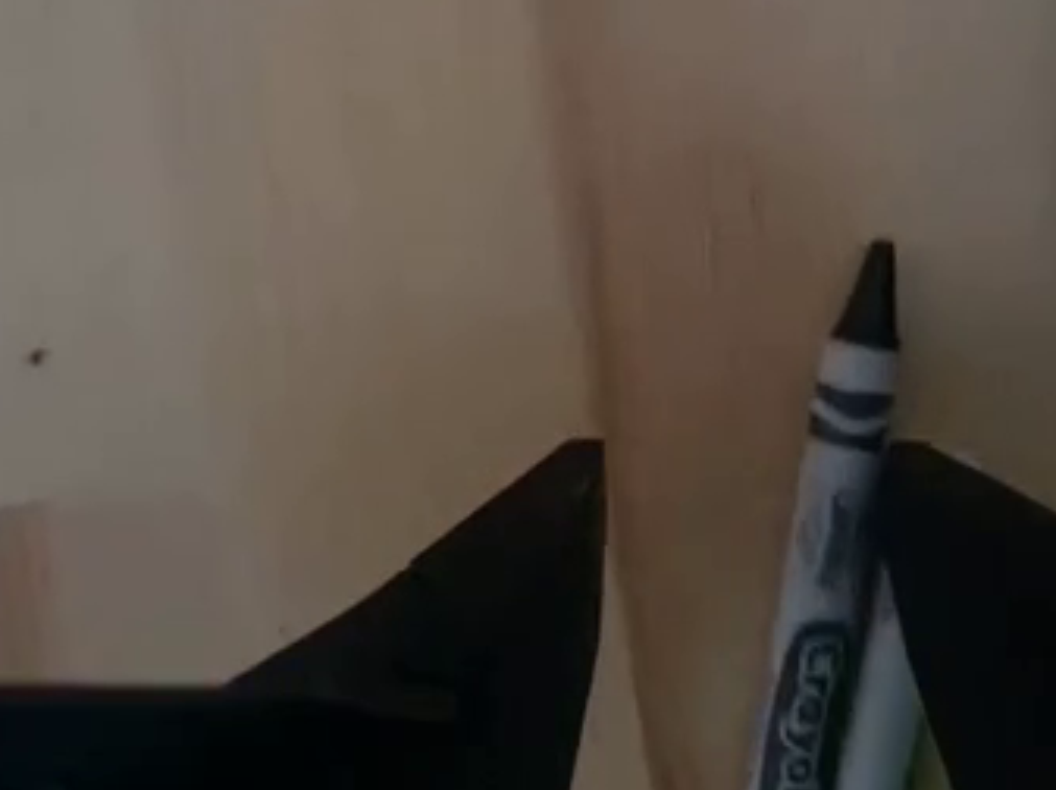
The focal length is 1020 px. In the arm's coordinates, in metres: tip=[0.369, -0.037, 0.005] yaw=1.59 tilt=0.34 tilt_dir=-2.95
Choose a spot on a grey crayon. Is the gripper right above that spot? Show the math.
Grey crayon: pixel (822, 587)
Going straight down, the gripper lands at: (754, 480)
Offset right in the image ≈ 0.007 m
Offset up in the image ≈ -0.011 m
Image right, in the arm's axes = (cos(yaw), sin(yaw)) = (cos(1.59), sin(1.59)) = (-0.019, 1.000)
Image up, in the arm's axes = (-sin(yaw), cos(yaw)) = (-1.000, -0.019)
Move = offset right × image right + offset up × image up = 0.007 × (-0.019, 1.000) + (-0.011) × (-1.000, -0.019) = (0.011, 0.007) m
Goal = tip + move = (0.369, -0.037) + (0.011, 0.007) = (0.380, -0.030) m
Distance to move = √(0.011² + 0.007²) = 0.013 m
Lined up (within 0.02 m)? 0.013 < 0.02, so yes
